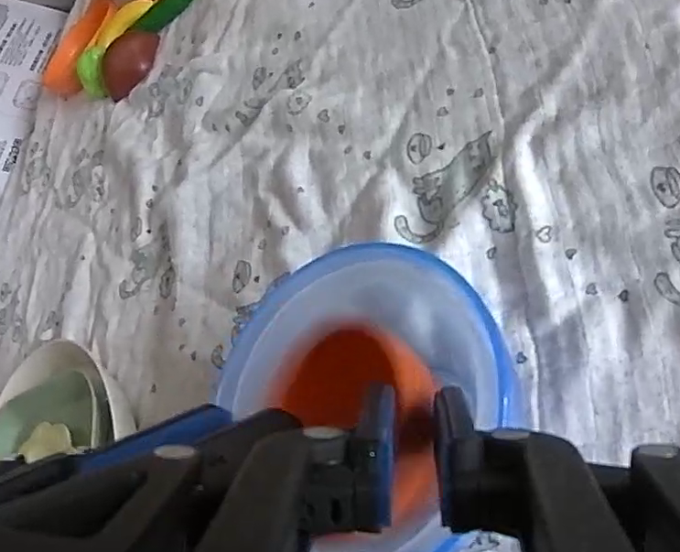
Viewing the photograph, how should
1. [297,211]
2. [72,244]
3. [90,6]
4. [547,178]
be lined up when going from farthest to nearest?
[90,6] > [72,244] > [297,211] > [547,178]

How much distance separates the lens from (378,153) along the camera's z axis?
278mm

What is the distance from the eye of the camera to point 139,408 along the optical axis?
1.034ft

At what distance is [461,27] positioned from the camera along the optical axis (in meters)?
0.278

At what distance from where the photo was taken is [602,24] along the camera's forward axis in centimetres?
23.0

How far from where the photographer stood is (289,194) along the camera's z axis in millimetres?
296

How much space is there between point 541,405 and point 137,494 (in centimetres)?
14.2

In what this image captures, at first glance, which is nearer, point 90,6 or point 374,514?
point 374,514

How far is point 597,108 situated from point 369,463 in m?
0.167

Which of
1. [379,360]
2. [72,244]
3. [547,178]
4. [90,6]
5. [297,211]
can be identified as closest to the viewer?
[379,360]

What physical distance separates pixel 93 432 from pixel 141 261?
0.103 metres

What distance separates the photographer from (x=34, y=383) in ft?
1.185

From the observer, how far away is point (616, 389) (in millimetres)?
181

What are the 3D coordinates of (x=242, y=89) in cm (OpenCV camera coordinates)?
(-5.5, -10.2, 36.5)

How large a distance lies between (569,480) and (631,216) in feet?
0.454

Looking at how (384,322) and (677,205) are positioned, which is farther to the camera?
(677,205)

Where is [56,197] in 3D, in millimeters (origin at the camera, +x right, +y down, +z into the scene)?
(-214, -56, 477)

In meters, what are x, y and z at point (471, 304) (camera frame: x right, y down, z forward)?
(0.031, 0.007, 0.158)

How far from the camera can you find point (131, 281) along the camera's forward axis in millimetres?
356

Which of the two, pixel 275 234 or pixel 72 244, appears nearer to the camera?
pixel 275 234

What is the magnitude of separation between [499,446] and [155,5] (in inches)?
17.83

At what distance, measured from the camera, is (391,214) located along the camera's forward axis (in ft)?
0.836

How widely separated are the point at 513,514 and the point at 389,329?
7.5 cm
